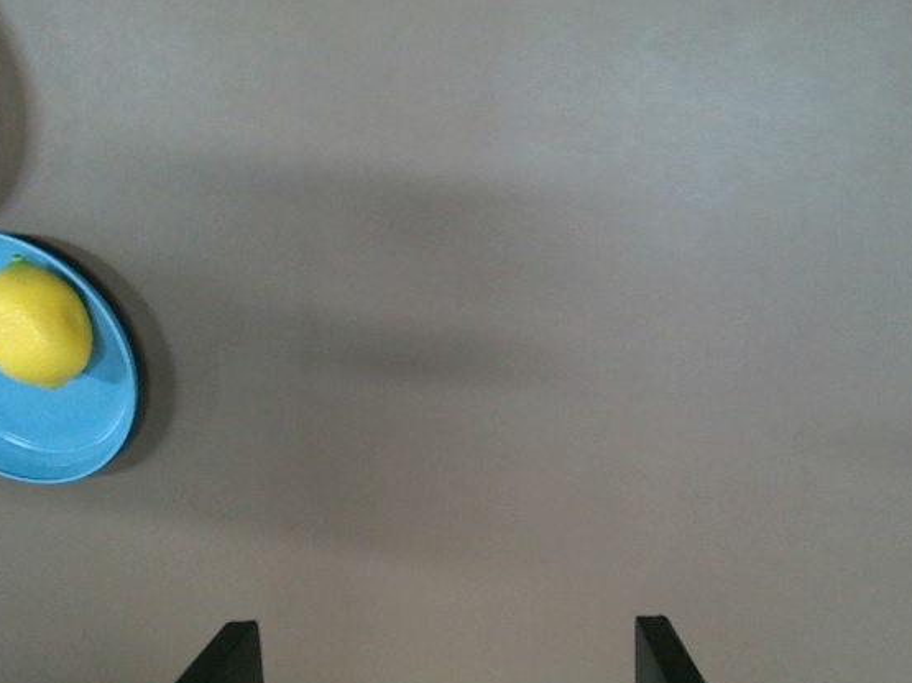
By how much, and which way, is the lemon seen at x=33, y=322 off to the side of the gripper? Round it. Left 30 cm
The lemon seen at x=33, y=322: how far in front of the fingers, along the direction the hand points? Round it. 28 cm
